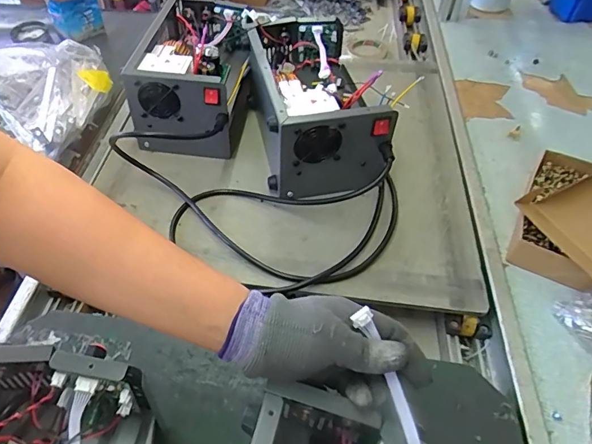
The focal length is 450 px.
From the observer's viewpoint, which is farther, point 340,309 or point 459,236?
point 459,236

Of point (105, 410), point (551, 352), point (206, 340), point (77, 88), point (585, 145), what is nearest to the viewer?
point (206, 340)

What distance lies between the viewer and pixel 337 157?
0.67m

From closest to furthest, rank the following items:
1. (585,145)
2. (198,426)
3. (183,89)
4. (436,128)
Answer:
(198,426)
(183,89)
(436,128)
(585,145)

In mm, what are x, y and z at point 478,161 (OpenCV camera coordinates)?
(304, -104, 791)

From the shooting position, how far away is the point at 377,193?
71.6cm

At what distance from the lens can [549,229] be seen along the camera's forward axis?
2.061 ft

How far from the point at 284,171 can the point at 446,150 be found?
0.30 meters

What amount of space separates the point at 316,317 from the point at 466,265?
375mm

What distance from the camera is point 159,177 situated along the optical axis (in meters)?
0.70

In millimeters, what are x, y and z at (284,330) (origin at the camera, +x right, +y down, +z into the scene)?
(-9, 80, 338)

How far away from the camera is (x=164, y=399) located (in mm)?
508

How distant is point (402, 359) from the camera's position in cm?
35.2

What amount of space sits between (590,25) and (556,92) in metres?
0.31

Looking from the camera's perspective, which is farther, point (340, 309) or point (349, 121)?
point (349, 121)

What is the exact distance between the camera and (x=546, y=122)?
91.8 centimetres

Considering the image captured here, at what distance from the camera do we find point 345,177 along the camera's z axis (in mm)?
702

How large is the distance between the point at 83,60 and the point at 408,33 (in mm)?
772

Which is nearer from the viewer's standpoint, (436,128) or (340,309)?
(340,309)

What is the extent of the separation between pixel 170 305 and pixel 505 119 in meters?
0.76

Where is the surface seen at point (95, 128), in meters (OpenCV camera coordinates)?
(-0.363, -0.169, 0.776)

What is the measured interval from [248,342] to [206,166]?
471mm

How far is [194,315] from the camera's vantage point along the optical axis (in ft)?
1.10
